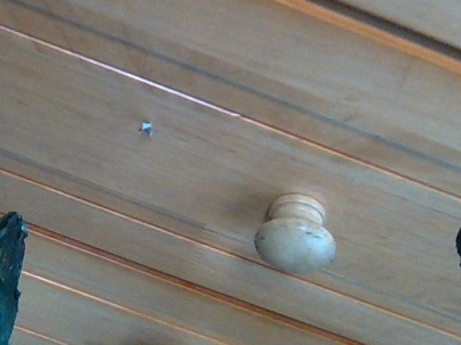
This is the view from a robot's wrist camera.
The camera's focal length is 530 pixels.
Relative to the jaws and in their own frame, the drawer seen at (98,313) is 2.2 inches to the left, 6.4 inches down and 4.3 inches forward.
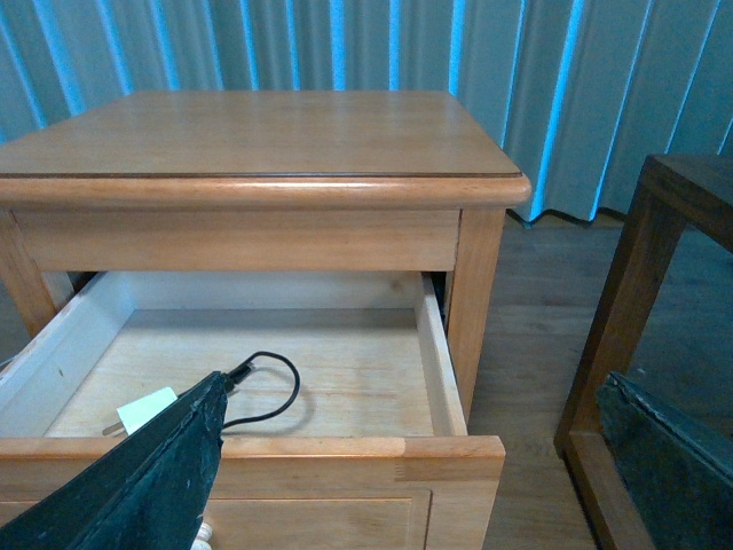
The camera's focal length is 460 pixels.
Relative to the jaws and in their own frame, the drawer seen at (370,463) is 0.3 inches to the left, 5.8 inches down and 3.7 inches forward.
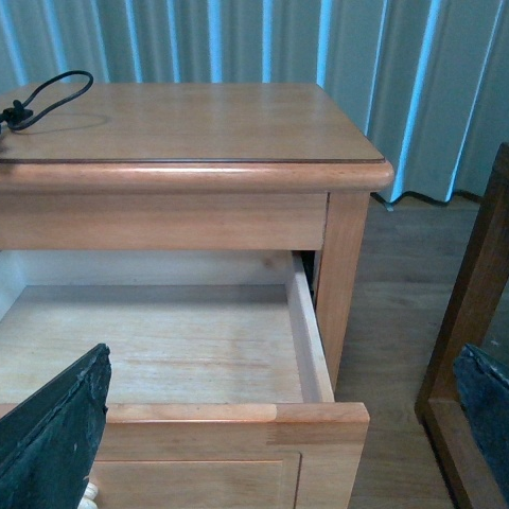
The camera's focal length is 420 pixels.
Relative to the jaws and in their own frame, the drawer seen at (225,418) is 0.7 inches to the left, 5.5 inches down and 3.7 inches forward.
